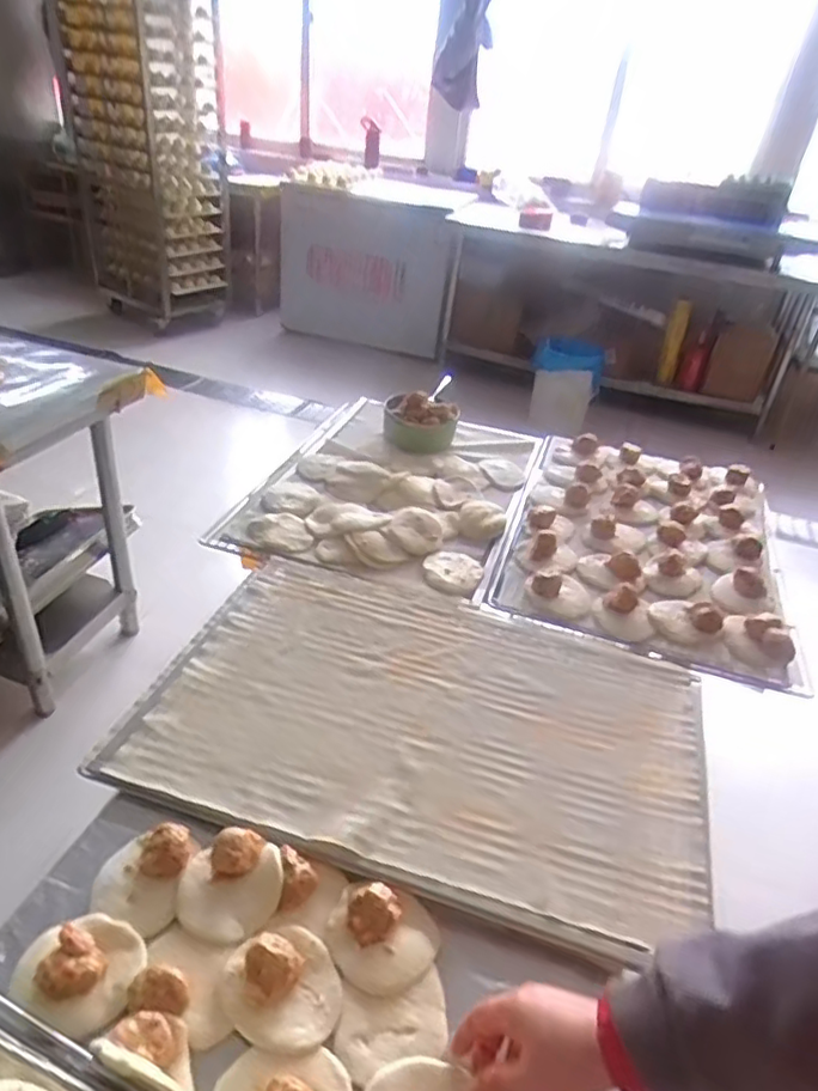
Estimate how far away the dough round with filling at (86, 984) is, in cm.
54.1
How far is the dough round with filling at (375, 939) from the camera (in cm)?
59.3
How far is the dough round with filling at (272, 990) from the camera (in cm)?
54.4
